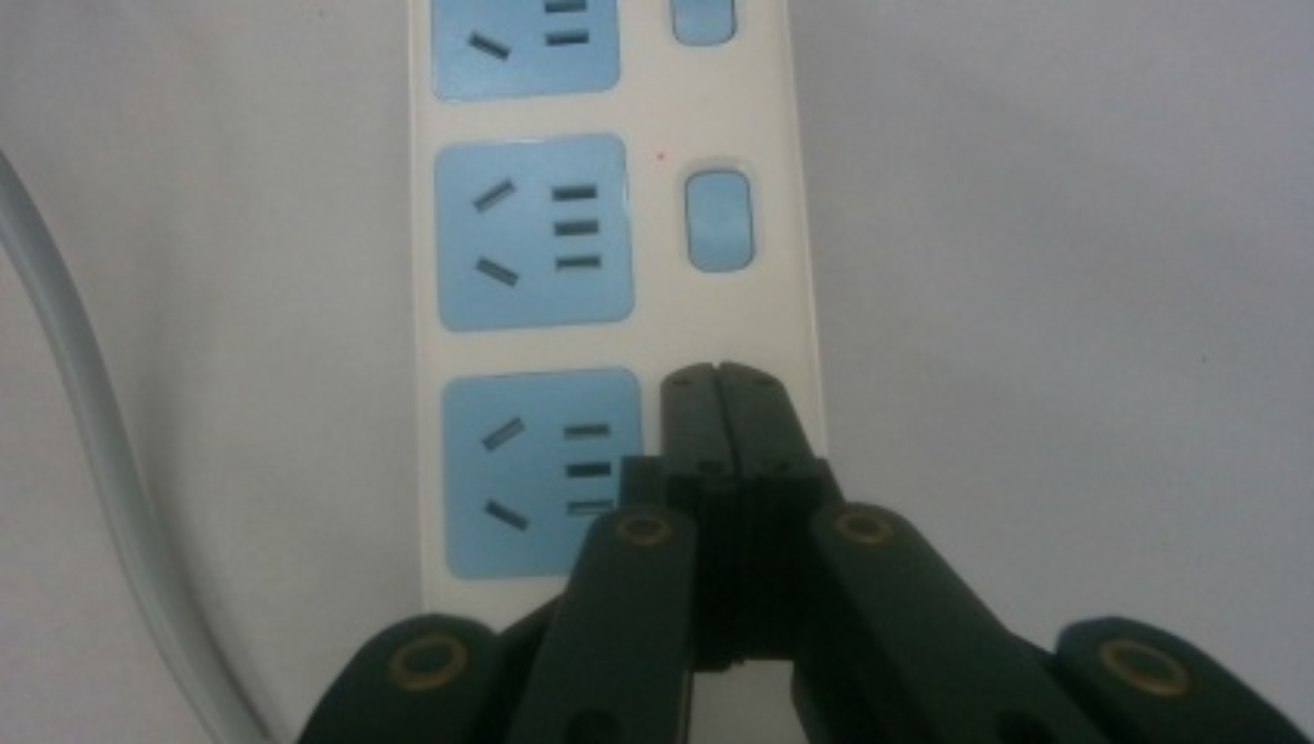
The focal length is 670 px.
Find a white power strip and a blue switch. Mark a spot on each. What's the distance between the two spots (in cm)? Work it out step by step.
White power strip: at (615, 271), depth ≈ 11.6 cm
Blue switch: at (717, 203), depth ≈ 11.7 cm
Gap in the image plane ≈ 2.1 cm
Depth gap = 11.7 - 11.6 = 0.1 cm
Distance = √(gap in the image plane² + depth gap²) = √(2.1² + 0.1²) = 2.1 cm
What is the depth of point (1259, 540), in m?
0.14
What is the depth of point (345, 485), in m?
0.14
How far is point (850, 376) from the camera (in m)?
0.14
